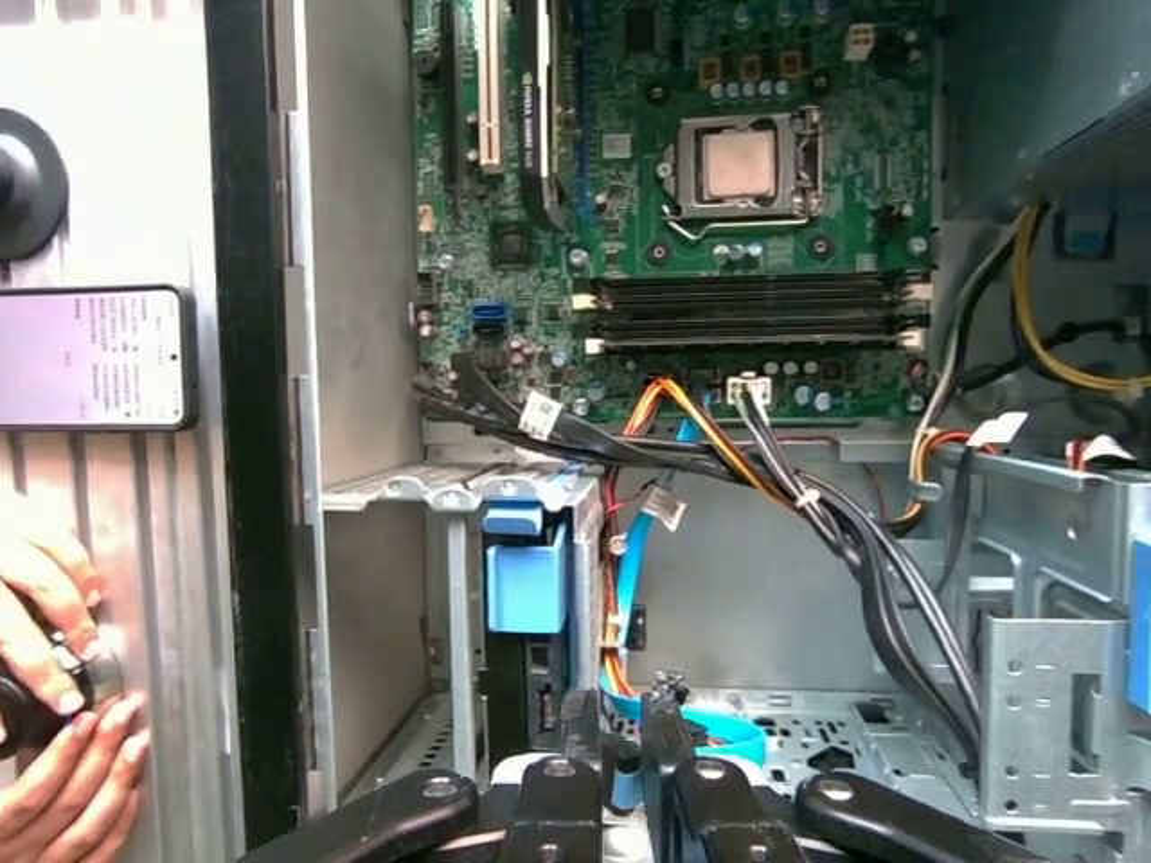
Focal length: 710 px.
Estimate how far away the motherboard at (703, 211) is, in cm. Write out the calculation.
True size ≈ 24.3 cm
Opposite edges: (418, 211), (932, 211)
Size in the image = 932 - 418 = 514 px
Distance = focal length * true size / size in the image = 710 * 24.3 / 514 = 33.6 cm
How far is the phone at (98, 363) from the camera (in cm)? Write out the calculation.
True size ≈ 7.8 cm
Opposite edges: (98, 288), (98, 430)
Size in the image = 430 - 288 = 142 px
Distance = focal length * true size / size in the image = 710 * 7.8 / 142 = 39.0 cm
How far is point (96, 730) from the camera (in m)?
0.398
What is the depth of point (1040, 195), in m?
0.287
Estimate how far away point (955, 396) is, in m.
0.333
